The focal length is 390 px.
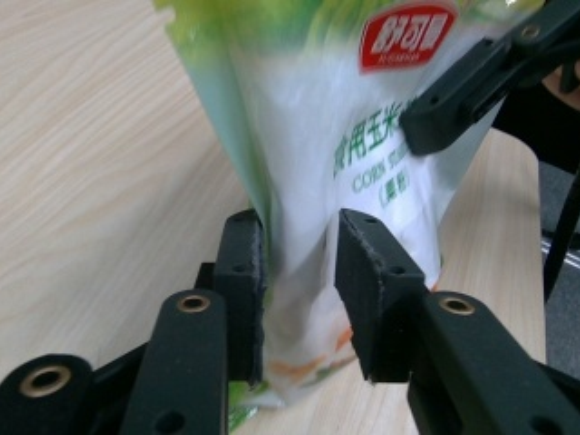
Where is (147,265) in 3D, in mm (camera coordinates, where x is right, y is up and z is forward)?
(-72, -24, 194)

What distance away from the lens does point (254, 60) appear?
98mm

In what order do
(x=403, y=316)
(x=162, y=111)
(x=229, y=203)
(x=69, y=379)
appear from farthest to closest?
(x=162, y=111), (x=229, y=203), (x=403, y=316), (x=69, y=379)

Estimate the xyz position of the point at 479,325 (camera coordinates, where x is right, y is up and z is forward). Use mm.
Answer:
(31, -18, 67)

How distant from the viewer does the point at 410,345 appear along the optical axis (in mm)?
78

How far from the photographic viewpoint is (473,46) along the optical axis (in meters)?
0.134

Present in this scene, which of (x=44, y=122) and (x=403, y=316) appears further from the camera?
(x=44, y=122)

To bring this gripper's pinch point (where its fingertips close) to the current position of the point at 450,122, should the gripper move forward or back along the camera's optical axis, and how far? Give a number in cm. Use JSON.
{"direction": "forward", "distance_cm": 2.1}

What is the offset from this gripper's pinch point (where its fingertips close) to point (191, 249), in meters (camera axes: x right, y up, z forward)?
(-0.055, -0.009, 0.093)

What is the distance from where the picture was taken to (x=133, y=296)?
0.183 metres

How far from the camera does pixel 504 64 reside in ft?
0.442

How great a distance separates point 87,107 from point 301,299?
21.9 centimetres

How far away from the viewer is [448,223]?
0.264 m

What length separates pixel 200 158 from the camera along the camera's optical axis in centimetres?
24.8

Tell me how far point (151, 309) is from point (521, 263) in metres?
0.225

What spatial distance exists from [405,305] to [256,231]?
0.124 feet

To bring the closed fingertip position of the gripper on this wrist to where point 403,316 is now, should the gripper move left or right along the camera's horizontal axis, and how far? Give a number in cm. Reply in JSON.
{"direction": "right", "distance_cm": 1.9}

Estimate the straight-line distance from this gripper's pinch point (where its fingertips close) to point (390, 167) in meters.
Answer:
0.039

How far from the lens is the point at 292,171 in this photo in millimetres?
92

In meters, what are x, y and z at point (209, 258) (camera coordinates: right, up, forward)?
(-0.043, -0.021, 0.205)

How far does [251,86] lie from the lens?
8.7 centimetres

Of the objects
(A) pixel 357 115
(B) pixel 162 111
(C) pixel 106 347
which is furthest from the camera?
(B) pixel 162 111

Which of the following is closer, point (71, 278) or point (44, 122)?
point (71, 278)

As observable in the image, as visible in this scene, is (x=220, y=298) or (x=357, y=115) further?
(x=357, y=115)

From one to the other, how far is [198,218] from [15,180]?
0.335ft

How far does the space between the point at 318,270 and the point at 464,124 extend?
0.074m

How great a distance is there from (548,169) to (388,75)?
5.316 feet
